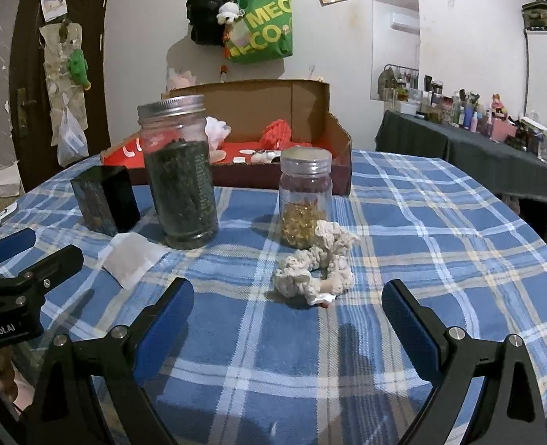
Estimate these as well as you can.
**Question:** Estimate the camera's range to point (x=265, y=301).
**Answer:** Roughly 6.2 in

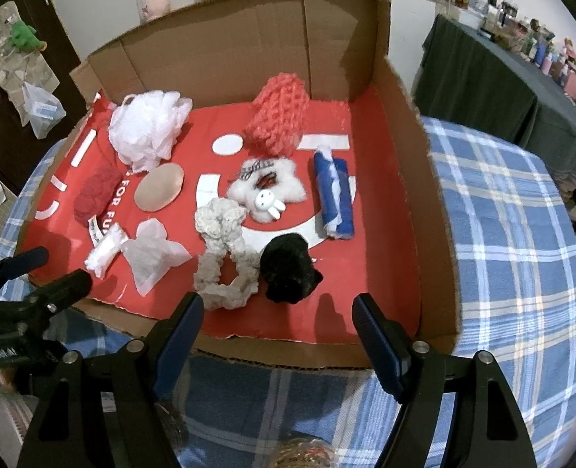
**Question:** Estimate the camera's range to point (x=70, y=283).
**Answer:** Roughly 4.0 in

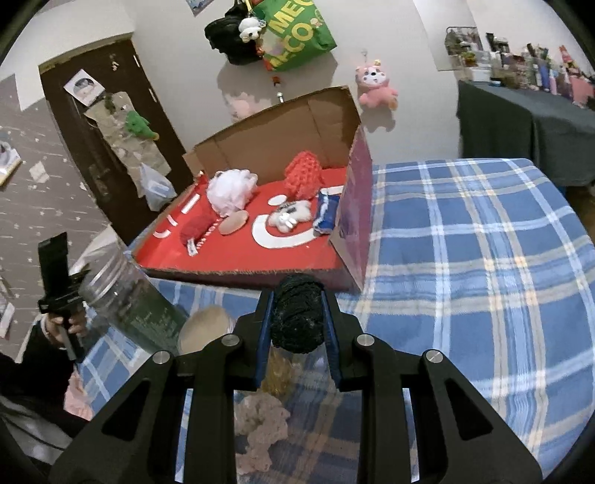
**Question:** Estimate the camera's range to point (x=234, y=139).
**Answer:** Roughly 16.1 in

